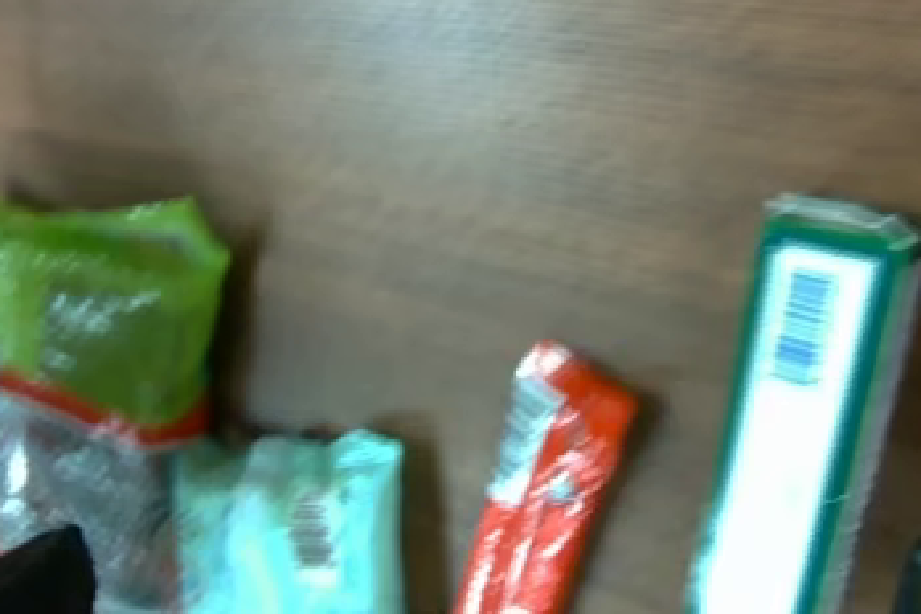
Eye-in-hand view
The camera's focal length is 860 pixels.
Q1. Am I, at my fingertips, closer than 20 centimeters to the green box @ <837, 265>?
A1. Yes

Q2. What's the sideways correction so the jaws line up with the orange-red snack packet @ <572, 408>? Tell me briefly.
A2. Roughly 1.9 centimeters right.

Q3. How far is the orange-red snack packet @ <572, 408> in front of your fingers, counting only the gripper's forward direction? Tell me briefly.
A3. About 10.5 centimeters, forward only.

